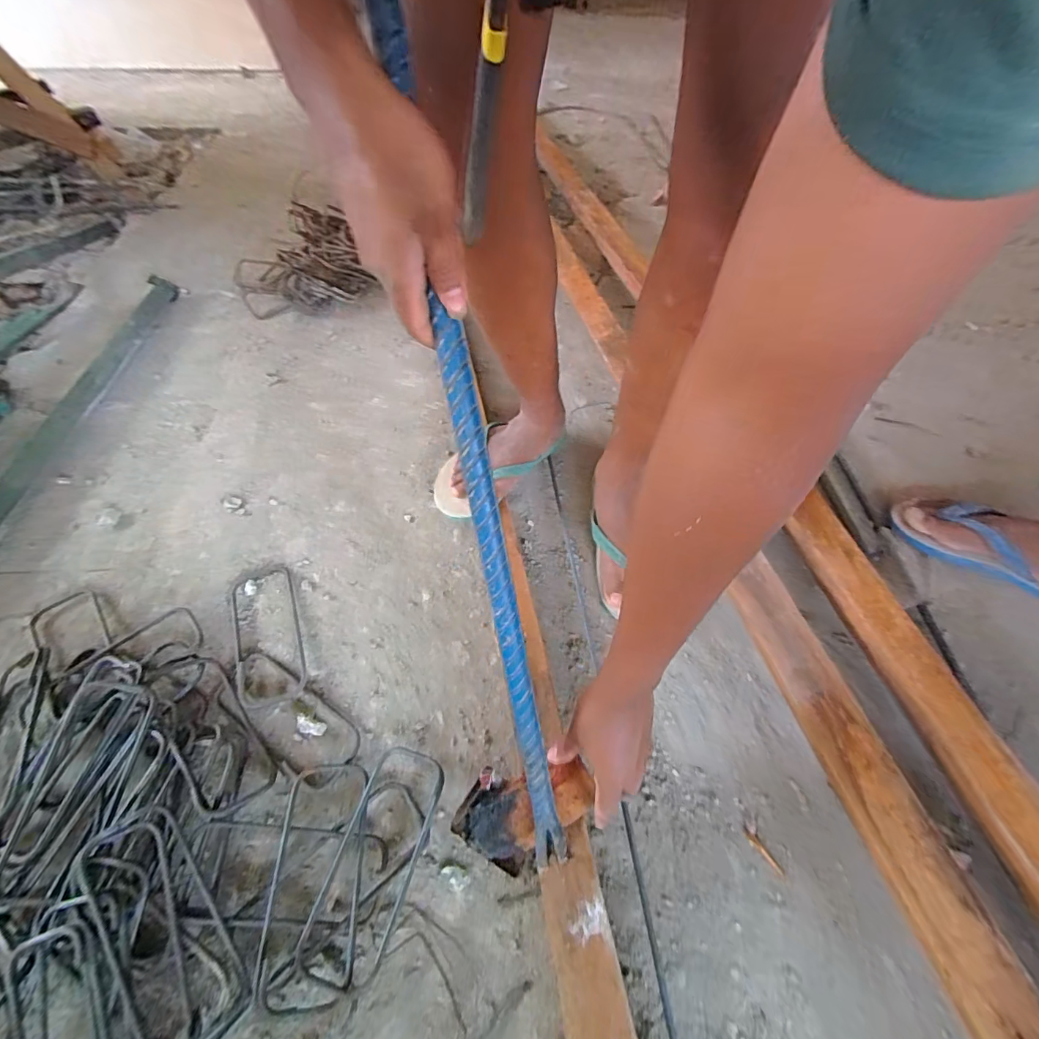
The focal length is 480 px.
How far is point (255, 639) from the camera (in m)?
0.639
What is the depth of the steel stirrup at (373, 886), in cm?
49.4
